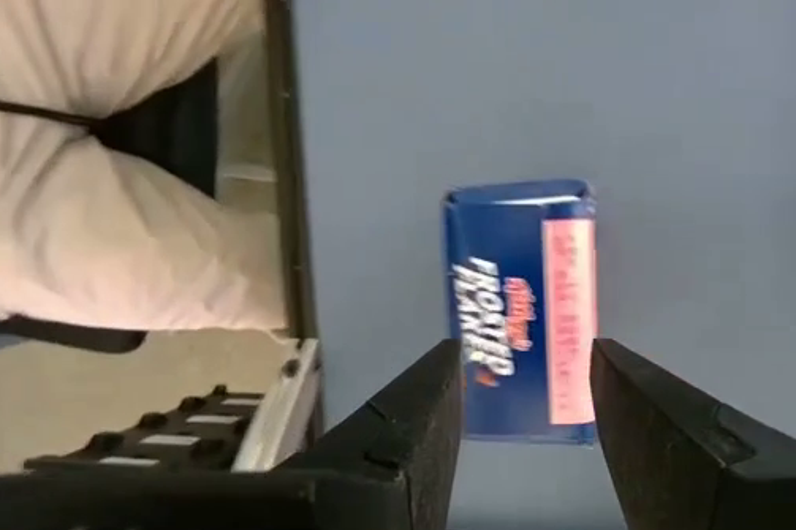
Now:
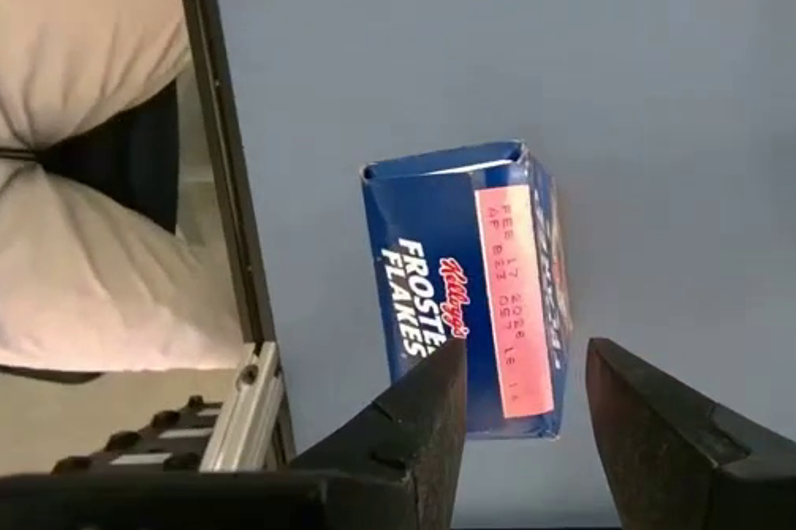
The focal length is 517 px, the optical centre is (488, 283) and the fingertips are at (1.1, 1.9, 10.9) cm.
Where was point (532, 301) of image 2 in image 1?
[587, 322]
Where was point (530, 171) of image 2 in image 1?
[592, 207]
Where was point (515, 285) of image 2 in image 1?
[573, 307]
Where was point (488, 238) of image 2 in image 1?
[551, 263]
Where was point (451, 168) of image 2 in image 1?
[525, 199]
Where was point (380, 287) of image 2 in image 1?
[448, 298]
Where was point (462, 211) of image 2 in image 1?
[531, 237]
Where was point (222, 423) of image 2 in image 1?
[262, 411]
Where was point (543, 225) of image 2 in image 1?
[592, 254]
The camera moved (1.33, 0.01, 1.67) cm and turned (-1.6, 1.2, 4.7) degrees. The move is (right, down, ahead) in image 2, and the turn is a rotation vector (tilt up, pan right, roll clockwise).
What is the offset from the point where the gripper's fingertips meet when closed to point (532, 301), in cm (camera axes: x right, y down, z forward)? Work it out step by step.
Match in image 1: (587, 322)
Lens distortion: small
With the camera's turn undone = (587, 322) rotated by (1.6, -1.2, -4.7) degrees = (578, 300)
Parallax in x = 578 - 532 = 46 px
Pixels from centre = 578 - 488 = 90 px
Depth = (focal length · move right - pixels from centre · move ahead) / parallax = (517 · 1.33 - 90 · 1.67) / 46 = (687.61 - 150.3) / 46 = 537.31 / 46 = 11.7 cm
Right of the camera = (x - centre x) · depth / focal length = (532 - 488) · 11.7 / 517 = 1.0 cm
Down from the camera = (y - centre y) · depth / focal length = (301 - 283) · 11.7 / 517 = 0.4 cm
From the fingertips = (right, down, depth) - fingertips = (1.0, 0.4, 11.7) - (1.1, 1.9, 10.9) = (-0.1, -1.5, 0.8) cm
Would the fingertips close on that exact spot? maybe
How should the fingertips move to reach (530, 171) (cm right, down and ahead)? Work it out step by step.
Match in image 1: (592, 207)
Lens distortion: small
With the camera's turn undone = (592, 207) rotated by (1.6, -1.2, -4.7) degrees = (574, 185)
Parallax in x = 574 - 530 = 44 px
Pixels from centre = 574 - 488 = 86 px
Depth = (focal length · move right - pixels from centre · move ahead) / parallax = (517 · 1.33 - 86 · 1.67) / 44 = (687.61 - 143.62) / 44 = 543.99 / 44 = 12.4 cm
Right of the camera = (x - centre x) · depth / focal length = (530 - 488) · 12.4 / 517 = 1.0 cm
Down from the camera = (y - centre y) · depth / focal length = (171 - 283) · 12.4 / 517 = -2.7 cm
From the fingertips = (right, down, depth) - fingertips = (1.0, -2.7, 12.4) - (1.1, 1.9, 10.9) = (-0.1, -4.6, 1.5) cm
Would the fingertips close on that exact spot? no
